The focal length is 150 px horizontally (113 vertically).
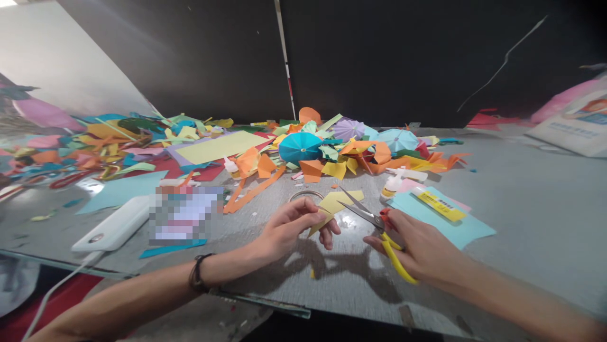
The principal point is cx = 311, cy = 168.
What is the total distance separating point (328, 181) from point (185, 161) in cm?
50.9

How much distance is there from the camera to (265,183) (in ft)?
1.41

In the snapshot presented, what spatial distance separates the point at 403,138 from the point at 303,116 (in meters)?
0.42

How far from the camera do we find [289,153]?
0.45m

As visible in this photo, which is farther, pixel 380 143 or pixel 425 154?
pixel 425 154

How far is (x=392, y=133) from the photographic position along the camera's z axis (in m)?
0.53

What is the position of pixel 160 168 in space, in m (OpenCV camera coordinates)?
(-0.509, -0.002, 0.519)

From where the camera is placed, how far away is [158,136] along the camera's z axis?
64.7 cm

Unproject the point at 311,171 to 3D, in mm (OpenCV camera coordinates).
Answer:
(2, 9, 437)

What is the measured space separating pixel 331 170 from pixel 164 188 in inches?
17.73

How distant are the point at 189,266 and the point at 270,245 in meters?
0.12

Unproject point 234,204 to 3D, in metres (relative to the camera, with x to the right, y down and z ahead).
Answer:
(-0.184, 0.113, 0.368)

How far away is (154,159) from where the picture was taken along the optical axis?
559mm

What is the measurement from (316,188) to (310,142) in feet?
0.58

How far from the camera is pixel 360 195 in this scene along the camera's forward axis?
0.37 m

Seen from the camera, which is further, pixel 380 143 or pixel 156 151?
pixel 156 151

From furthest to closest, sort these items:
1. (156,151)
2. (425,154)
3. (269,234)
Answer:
1. (156,151)
2. (425,154)
3. (269,234)

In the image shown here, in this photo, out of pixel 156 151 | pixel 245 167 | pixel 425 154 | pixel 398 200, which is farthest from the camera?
pixel 156 151

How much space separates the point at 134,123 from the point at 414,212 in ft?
3.73

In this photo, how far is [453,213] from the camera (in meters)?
0.31

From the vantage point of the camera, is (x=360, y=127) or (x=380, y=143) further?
(x=360, y=127)

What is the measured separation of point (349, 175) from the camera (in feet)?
1.45

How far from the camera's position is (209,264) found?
0.20 m
